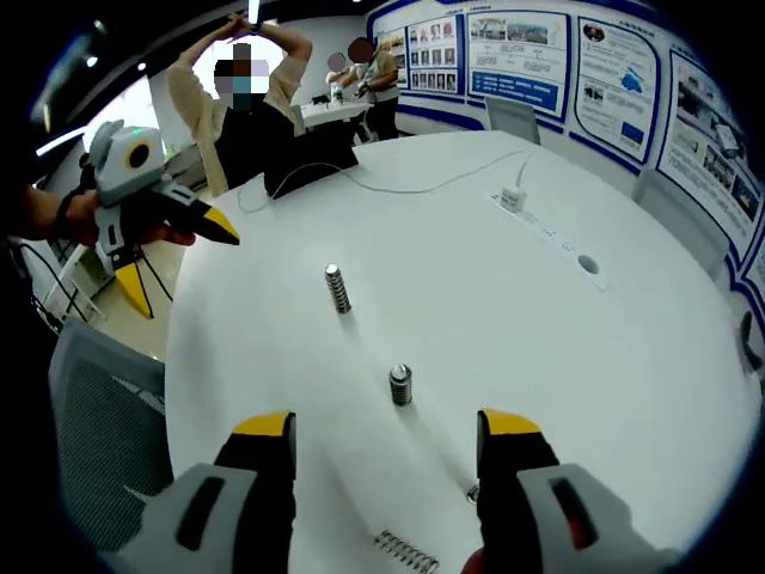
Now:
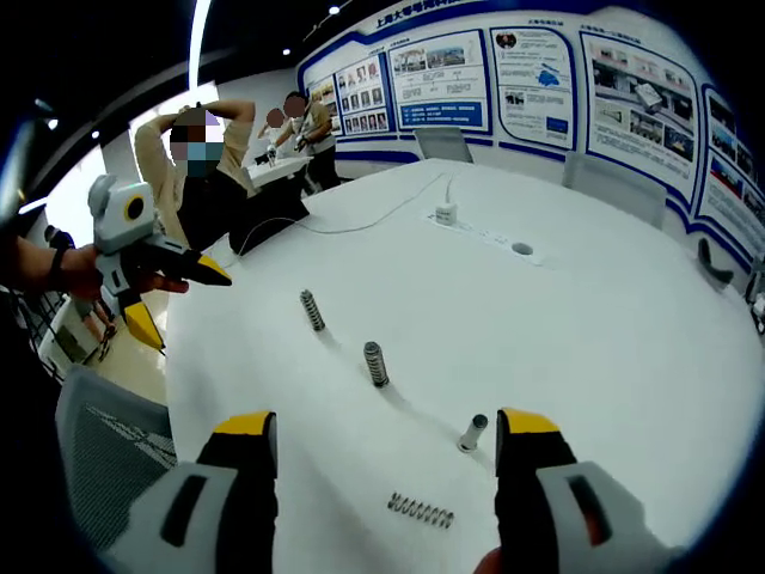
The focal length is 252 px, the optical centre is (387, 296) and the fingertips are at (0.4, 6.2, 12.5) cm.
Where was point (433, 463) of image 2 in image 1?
[432, 505]
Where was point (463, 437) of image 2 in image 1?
[474, 486]
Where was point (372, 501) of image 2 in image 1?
[363, 530]
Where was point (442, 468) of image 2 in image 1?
[440, 512]
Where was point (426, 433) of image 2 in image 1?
[435, 471]
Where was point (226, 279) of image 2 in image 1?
[234, 238]
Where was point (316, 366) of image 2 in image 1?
[331, 359]
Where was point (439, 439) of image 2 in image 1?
[445, 480]
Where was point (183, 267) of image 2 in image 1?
[189, 219]
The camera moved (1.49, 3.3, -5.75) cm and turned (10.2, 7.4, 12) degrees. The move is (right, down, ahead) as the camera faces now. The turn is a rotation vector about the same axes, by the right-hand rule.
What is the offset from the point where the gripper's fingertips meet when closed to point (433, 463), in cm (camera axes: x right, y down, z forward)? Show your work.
In image 1: (432, 505)
Lens distortion: too large to triangulate
Depth ≈ 17.2 cm
Right of the camera ≈ 3.8 cm
Down from the camera ≈ 13.7 cm
Offset = (right, down, depth) − fingertips = (3.8, 13.7, 17.2) − (0.4, 6.2, 12.5) = (3.4, 7.5, 4.7) cm
Between the fingers? no
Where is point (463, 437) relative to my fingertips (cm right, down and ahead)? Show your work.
In image 1: (474, 486)
Lens distortion: too large to triangulate
Depth ≈ 17.3 cm
Right of the camera ≈ 6.1 cm
Down from the camera ≈ 11.3 cm
Offset = (right, down, depth) − fingertips = (6.1, 11.3, 17.3) − (0.4, 6.2, 12.5) = (5.7, 5.1, 4.8) cm
Between the fingers? no
